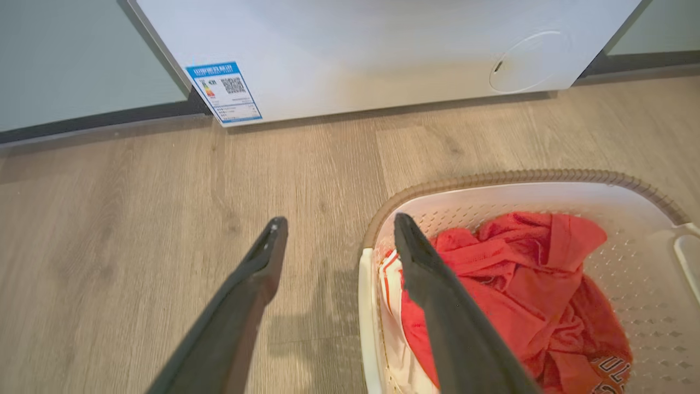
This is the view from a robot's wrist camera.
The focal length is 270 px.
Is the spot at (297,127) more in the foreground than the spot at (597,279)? no
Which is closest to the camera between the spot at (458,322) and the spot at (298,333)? the spot at (458,322)
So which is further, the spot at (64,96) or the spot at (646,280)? the spot at (64,96)
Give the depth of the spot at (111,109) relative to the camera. 40.0 centimetres
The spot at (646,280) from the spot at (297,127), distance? 49.0 centimetres
